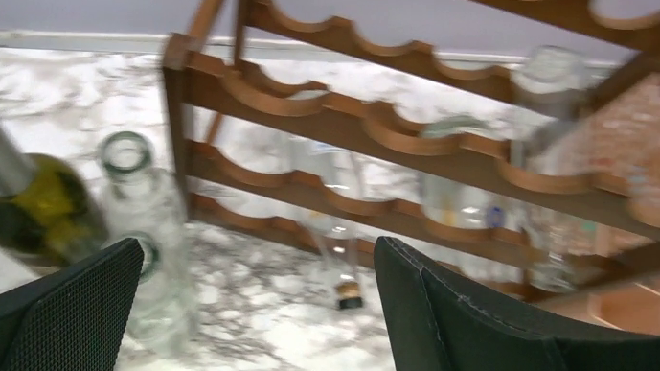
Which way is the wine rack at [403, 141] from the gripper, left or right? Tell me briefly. Hmm, right.
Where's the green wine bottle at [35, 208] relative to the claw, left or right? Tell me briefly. left
